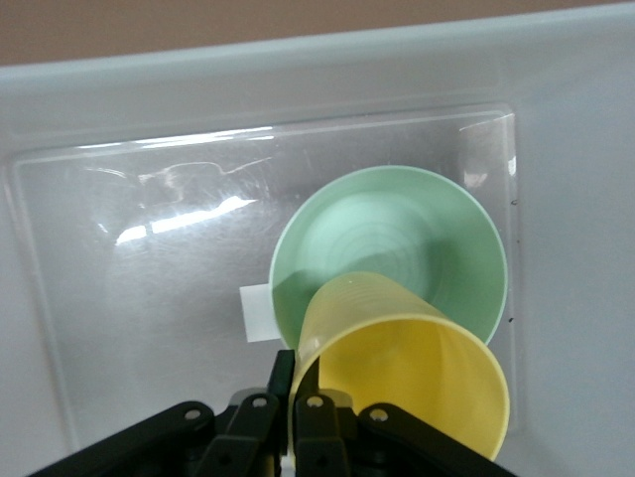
Distance between pixel column 174, row 375 and pixel column 183, row 233 please
Give it in cm. Digits only. 9
For the log: distance between pixel column 41, row 210 and pixel column 142, row 235? Give it in cm. Digits only. 6
How far is the yellow cup @ column 417, row 373 to pixel column 458, row 345? Give it in cm. Digits only. If something is missing from the image, reply None. 4
Where in the image do you see the mint bowl, and how far from the camera (in cm)? If something is missing from the image, reply None. column 397, row 238, 24 cm
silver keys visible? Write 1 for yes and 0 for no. 0
